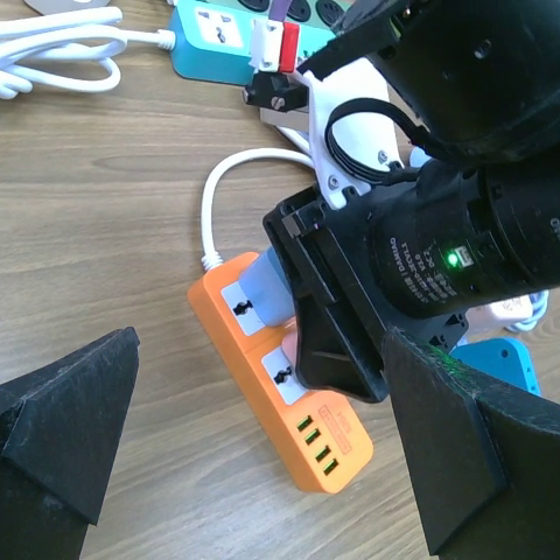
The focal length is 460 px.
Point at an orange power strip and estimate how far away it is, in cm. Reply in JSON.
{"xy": [315, 431], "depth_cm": 28.2}
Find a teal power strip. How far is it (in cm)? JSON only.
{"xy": [211, 49], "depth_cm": 34.2}
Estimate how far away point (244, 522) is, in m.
0.274
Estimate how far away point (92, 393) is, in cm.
11.3
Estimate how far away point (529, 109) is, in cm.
11.0
